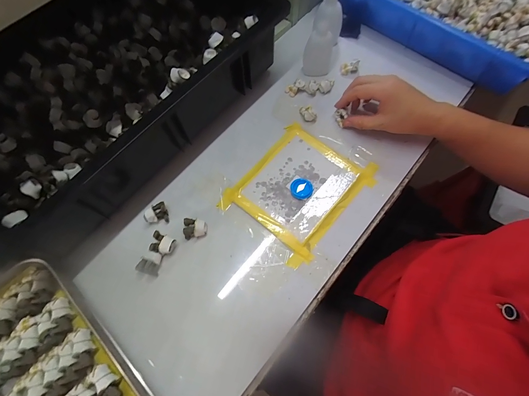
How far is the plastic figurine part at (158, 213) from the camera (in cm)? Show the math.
Endpoints: (143, 215), (168, 215)
Real span ≈ 3.3 cm
Span in pixels = 168 - 143 = 25 px
Focal length ≈ 270 px
Depth = focal length × real span / span in pixels = 270 × 3.3 / 25 = 35.6 cm
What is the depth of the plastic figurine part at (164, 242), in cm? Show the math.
Endpoints: (152, 236), (175, 244)
Real span ≈ 3.0 cm
Span in pixels = √((175 - 152)² + (244 - 236)²) = 24 px
Depth = focal length × real span / span in pixels = 270 × 3.0 / 24 = 33.8 cm
